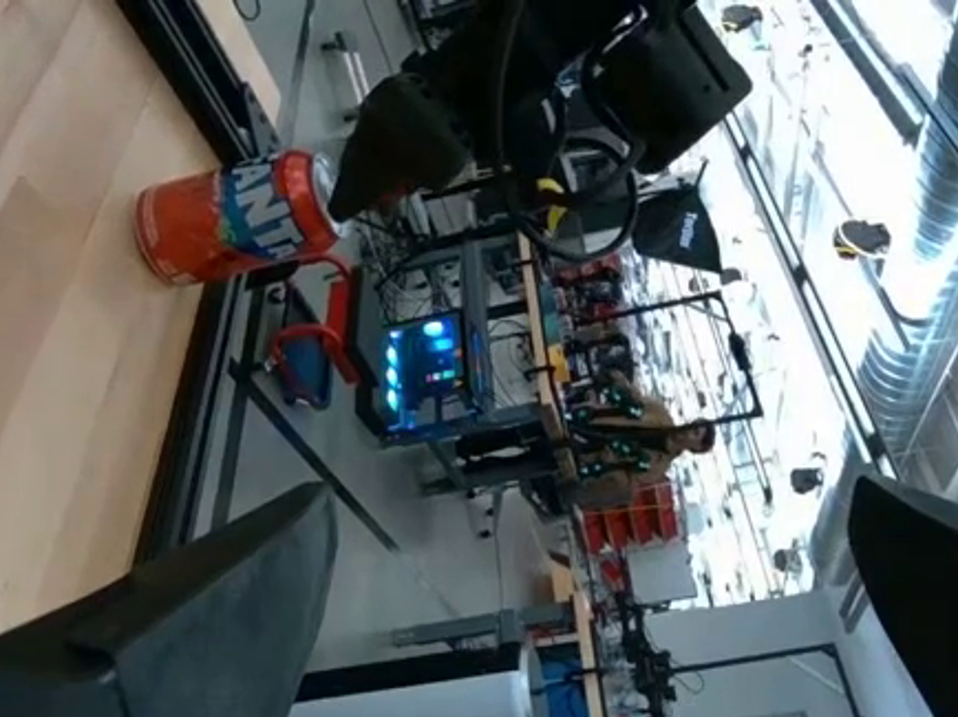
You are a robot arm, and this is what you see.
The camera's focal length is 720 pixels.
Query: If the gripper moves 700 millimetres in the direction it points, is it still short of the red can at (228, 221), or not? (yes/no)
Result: No.
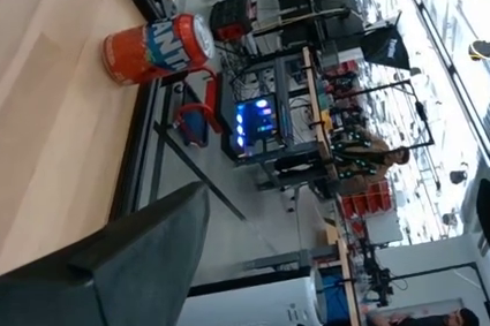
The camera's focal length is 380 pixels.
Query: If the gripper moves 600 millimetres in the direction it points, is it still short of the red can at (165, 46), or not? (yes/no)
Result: No.
